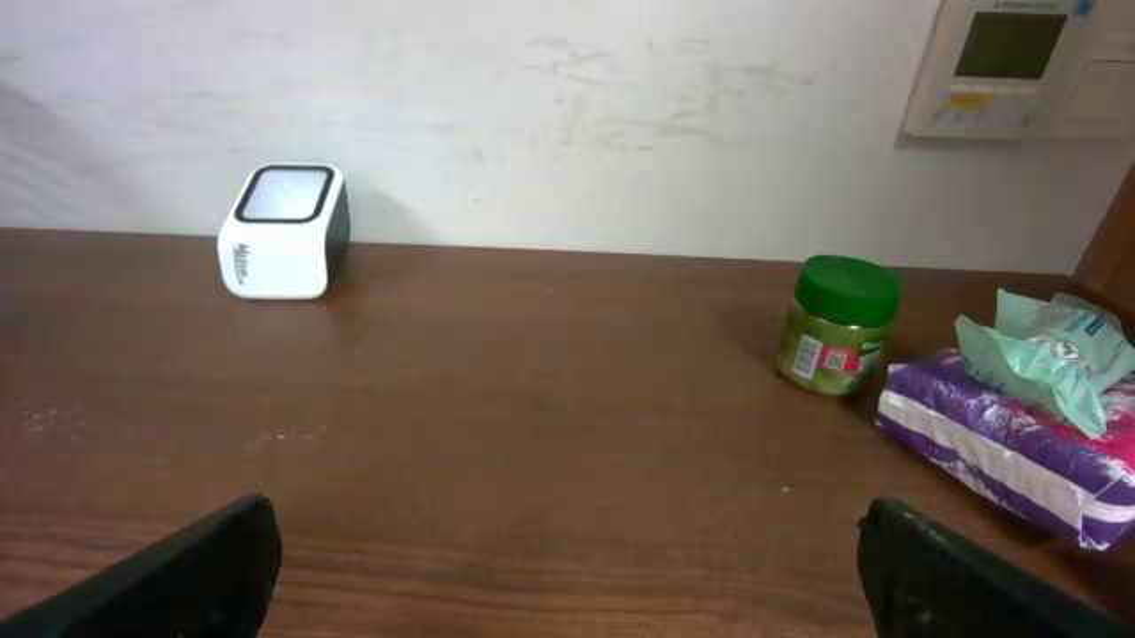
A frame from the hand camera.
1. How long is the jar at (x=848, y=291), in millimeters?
About 99 mm, I think.
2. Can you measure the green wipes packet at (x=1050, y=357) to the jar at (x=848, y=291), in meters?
The distance is about 0.110 m.
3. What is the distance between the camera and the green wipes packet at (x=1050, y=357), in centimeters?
Close to 30.1 cm.
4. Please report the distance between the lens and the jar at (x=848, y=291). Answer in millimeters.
That's 376 mm.
